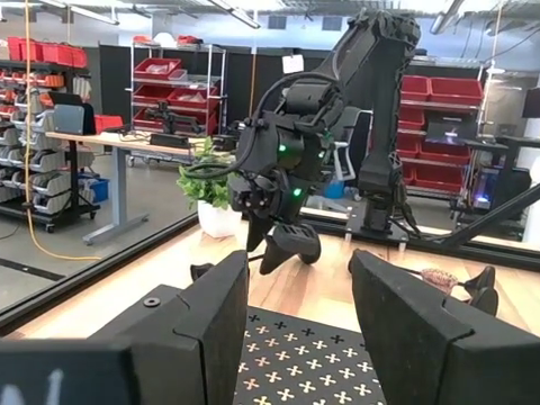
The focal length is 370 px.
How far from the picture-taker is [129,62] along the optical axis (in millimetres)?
5231

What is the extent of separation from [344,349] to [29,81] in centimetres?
293.9

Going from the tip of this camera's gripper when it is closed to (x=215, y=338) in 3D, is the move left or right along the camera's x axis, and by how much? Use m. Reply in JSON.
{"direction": "left", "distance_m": 0.020}

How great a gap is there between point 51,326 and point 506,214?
0.758m

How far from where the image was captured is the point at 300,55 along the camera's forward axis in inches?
197.49

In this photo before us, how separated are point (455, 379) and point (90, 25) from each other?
20.717 ft

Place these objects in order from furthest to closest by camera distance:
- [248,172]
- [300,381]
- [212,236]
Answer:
[212,236] → [248,172] → [300,381]

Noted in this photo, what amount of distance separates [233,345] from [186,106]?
525.1 cm

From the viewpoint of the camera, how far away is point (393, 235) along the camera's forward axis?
0.740 m

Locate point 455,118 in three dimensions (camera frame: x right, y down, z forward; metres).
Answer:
(2.170, -0.983, 4.259)

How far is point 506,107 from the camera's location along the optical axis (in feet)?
13.652

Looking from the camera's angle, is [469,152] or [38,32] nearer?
[469,152]

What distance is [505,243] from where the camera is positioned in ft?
2.481

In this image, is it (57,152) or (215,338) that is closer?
(215,338)

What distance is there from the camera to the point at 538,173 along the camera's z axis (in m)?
3.262

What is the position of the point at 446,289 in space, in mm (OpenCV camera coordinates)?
(194, 96, 398)

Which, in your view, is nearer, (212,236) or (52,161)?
(212,236)

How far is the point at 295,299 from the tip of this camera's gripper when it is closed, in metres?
0.416

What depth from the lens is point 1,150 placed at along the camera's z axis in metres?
2.775

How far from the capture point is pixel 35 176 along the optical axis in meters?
2.698

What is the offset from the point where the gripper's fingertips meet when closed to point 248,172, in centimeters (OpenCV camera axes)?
(-3.8, -5.9, 36.2)

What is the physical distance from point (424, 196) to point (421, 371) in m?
4.735

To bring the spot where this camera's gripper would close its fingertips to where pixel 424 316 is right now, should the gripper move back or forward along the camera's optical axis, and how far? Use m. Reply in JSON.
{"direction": "back", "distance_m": 0.043}

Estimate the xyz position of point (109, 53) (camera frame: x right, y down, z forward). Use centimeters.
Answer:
(-233.0, -216.7, 527.7)

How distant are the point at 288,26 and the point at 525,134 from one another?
3201 mm

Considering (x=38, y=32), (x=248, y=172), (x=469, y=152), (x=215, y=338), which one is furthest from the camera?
(x=38, y=32)

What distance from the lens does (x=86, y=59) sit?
109.93 inches
